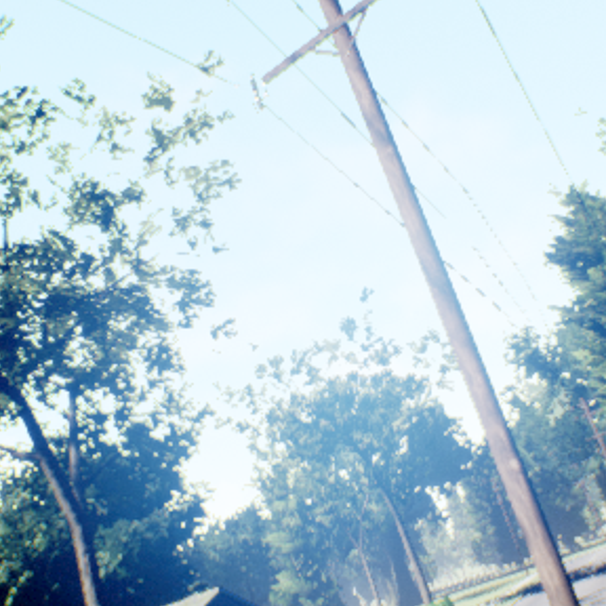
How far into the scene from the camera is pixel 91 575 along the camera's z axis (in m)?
21.7

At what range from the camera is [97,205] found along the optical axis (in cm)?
2259

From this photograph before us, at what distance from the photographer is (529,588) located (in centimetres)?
5616

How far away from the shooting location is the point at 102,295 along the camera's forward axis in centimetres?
2195

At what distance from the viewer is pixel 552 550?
16.1ft

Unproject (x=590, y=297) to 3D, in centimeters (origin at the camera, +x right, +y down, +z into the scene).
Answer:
(1180, -24, 2646)

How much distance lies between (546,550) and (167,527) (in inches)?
2246

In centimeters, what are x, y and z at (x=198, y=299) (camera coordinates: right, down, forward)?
(-290, -12, 1989)

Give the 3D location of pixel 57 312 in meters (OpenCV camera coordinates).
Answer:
(-7.99, 0.29, 23.22)

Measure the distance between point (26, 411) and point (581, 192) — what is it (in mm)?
23100

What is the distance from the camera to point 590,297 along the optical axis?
26.5m

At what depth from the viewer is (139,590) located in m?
57.6

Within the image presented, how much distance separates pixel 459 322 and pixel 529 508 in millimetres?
1588

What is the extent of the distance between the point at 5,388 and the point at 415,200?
2002cm

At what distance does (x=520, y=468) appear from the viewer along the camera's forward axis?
5.16 m

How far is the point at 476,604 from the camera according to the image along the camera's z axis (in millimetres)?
59481

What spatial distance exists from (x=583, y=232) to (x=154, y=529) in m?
44.6

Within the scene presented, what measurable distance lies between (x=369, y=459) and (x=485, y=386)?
47.4m
